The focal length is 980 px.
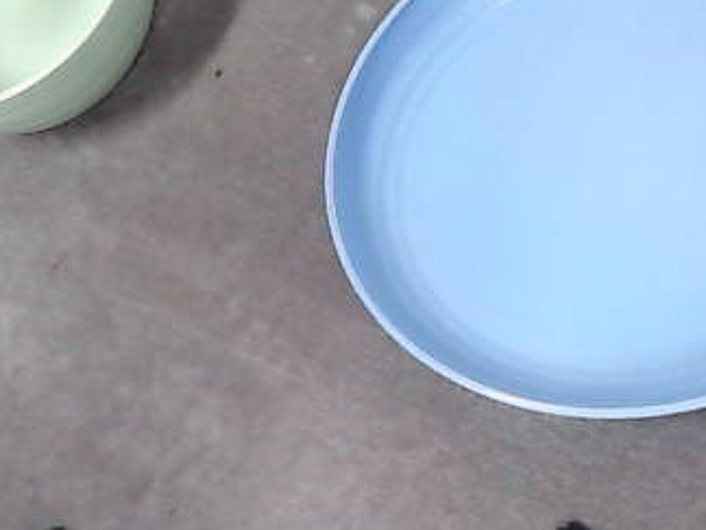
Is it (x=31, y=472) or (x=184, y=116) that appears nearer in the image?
(x=31, y=472)

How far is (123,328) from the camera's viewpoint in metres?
0.397

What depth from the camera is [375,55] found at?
1.265 ft

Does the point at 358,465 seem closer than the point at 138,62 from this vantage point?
Yes

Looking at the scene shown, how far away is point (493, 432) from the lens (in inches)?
13.06

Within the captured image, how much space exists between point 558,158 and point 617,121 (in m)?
0.024

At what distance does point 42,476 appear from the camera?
380 mm

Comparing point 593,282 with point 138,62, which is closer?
point 593,282

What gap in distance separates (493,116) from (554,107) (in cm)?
2.2

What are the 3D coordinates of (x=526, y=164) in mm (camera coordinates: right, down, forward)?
(63, -36, 365)

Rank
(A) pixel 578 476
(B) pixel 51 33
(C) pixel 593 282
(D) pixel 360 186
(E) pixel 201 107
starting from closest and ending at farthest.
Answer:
(A) pixel 578 476
(C) pixel 593 282
(D) pixel 360 186
(E) pixel 201 107
(B) pixel 51 33

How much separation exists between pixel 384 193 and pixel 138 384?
0.402 feet

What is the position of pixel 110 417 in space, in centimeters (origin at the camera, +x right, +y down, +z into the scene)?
(-9.6, 6.0, 38.1)

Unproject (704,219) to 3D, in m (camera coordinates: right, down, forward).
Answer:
(0.117, -0.015, 0.335)

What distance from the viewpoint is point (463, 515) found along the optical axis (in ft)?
1.059

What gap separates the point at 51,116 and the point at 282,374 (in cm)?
15.9

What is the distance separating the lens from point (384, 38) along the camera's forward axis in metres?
0.386

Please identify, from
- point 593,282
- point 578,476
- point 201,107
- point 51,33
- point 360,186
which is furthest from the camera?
point 51,33

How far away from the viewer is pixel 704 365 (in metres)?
0.309

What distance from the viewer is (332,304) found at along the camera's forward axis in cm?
37.2

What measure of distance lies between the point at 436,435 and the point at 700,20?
17.8 centimetres

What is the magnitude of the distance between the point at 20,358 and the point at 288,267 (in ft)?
0.403

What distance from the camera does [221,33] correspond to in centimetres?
44.7
